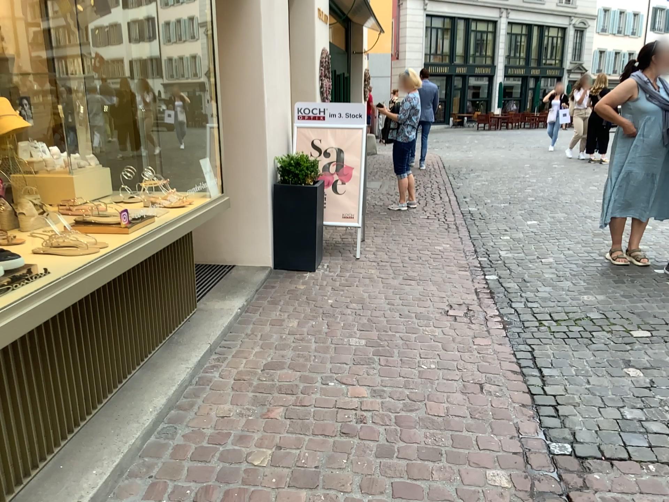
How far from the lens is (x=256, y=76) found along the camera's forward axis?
160 inches

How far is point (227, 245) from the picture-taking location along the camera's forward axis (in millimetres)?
4480

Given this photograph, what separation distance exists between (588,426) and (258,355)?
1664 mm

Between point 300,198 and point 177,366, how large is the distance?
196 cm

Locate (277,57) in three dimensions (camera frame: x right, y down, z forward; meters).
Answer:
(-0.41, -1.54, 4.40)

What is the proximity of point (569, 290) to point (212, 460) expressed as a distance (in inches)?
116

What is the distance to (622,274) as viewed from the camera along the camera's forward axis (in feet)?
14.1

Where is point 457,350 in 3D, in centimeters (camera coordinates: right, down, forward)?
(73, 56, 315)

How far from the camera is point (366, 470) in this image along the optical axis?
2.14 meters

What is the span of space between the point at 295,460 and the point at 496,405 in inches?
39.7

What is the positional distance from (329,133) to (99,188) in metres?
2.37

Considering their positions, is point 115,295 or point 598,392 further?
point 598,392

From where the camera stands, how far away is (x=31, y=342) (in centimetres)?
195

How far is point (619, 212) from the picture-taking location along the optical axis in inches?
171

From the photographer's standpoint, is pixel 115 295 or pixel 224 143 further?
pixel 224 143

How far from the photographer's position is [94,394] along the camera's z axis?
236cm

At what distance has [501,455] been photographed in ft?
7.38

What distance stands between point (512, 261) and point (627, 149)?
4.06ft

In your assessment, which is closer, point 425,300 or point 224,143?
point 425,300

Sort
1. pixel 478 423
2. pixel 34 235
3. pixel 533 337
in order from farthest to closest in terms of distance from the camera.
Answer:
pixel 533 337 > pixel 478 423 > pixel 34 235

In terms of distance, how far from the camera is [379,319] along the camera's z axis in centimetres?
358

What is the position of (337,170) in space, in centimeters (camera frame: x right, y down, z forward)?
(7, -72, 491)

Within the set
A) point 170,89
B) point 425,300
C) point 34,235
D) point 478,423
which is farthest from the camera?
point 170,89
